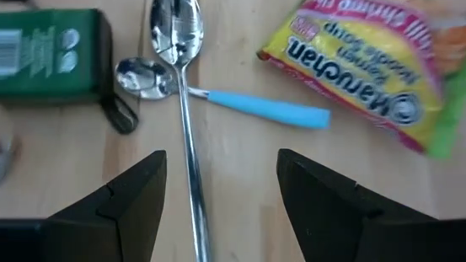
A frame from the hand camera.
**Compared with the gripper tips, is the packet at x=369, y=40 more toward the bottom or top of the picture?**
Top.

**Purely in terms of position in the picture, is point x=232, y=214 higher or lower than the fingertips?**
Lower.

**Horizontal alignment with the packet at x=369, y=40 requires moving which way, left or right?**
Right.

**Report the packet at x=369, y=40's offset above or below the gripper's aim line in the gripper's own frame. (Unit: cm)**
4.0 centimeters up.

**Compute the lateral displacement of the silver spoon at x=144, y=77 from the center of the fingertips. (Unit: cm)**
4.9 centimeters left.

